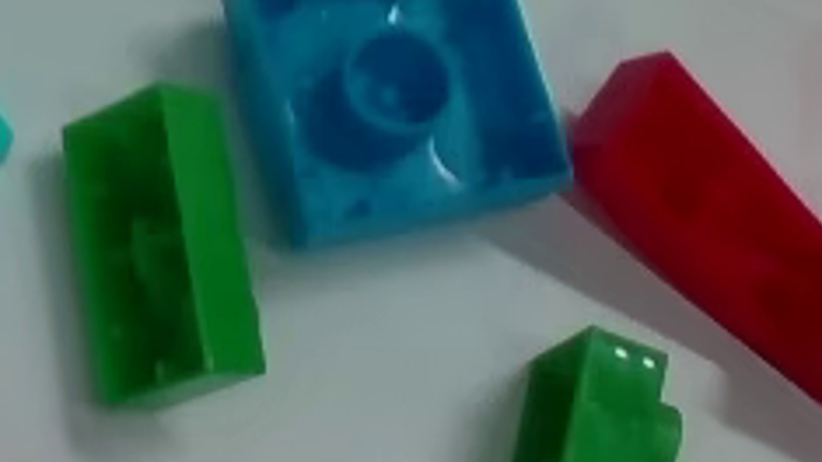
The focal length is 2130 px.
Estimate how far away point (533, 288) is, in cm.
24.3
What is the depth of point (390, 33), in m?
0.240
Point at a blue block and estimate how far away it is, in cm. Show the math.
Location: (390, 71)
Opposite edges: (247, 114), (534, 53)
Apparent size = sqrt((534 - 247)^2 + (114 - 53)^2) = 293 px
Actual size ≈ 3.3 cm
Depth = focal length * actual size / apparent size = 2130 * 3.3 / 293 = 24.0 cm
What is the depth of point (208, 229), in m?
0.221
